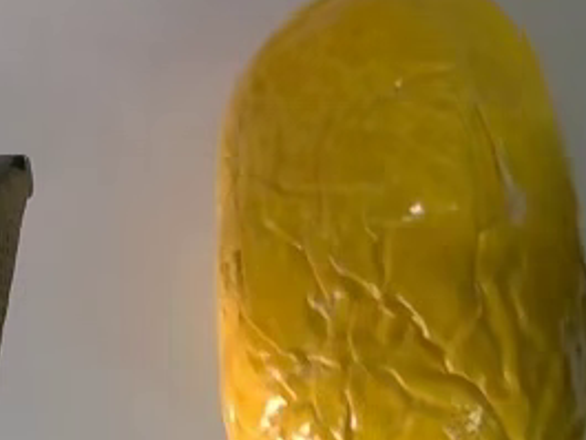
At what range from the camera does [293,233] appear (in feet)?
0.298

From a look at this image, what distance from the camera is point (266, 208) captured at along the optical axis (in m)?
0.093

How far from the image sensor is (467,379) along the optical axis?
3.43 inches

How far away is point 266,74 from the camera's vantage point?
9.9cm

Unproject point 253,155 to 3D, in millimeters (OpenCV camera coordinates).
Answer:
(-4, -7, 95)

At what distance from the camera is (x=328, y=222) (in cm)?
9.0

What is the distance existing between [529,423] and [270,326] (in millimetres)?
27

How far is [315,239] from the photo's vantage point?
9.0 cm

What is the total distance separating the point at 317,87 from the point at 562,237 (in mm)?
30

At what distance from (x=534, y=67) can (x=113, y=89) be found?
6.1cm

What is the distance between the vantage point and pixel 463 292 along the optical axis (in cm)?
8.7

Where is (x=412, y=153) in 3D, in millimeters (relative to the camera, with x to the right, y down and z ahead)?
(12, -7, 89)

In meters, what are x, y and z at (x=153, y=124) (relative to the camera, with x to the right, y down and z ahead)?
(-0.020, -0.014, 0.126)

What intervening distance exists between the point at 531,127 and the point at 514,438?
1.26 inches

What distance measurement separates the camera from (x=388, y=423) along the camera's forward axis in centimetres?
8.7

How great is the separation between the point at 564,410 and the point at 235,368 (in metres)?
0.033

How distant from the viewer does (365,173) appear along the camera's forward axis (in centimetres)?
9.0

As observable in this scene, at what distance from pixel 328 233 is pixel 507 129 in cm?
2.2
